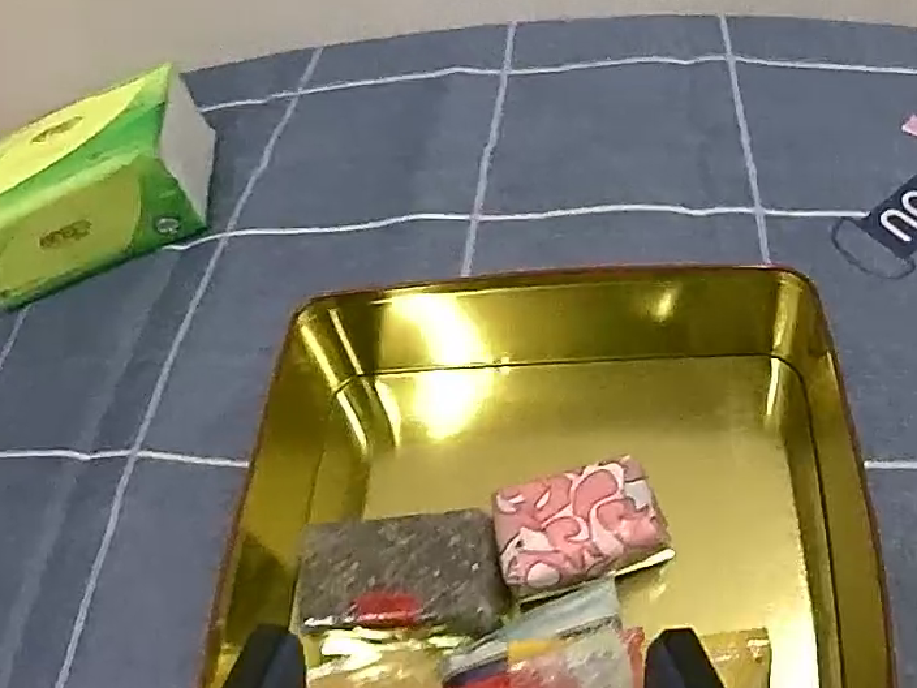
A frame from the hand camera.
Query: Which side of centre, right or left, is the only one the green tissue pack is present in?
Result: Left.
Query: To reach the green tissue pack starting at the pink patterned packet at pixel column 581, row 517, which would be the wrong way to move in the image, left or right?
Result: Right.
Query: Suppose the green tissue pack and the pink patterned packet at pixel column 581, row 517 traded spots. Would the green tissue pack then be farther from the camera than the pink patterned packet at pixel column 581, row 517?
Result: No.
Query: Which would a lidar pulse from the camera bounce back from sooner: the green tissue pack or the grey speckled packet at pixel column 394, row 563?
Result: The grey speckled packet.
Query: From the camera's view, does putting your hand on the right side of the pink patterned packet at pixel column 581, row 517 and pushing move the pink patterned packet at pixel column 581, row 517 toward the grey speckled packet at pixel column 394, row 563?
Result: Yes.
